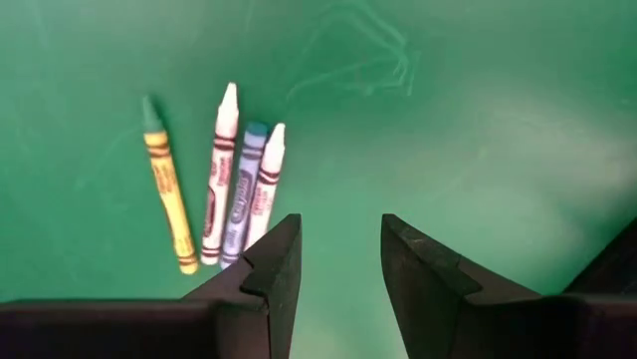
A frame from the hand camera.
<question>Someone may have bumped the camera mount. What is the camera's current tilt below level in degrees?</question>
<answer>62 degrees.</answer>
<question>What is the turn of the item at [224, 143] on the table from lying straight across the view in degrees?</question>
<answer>76 degrees.</answer>
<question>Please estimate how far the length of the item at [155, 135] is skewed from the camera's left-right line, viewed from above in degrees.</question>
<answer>88 degrees.</answer>
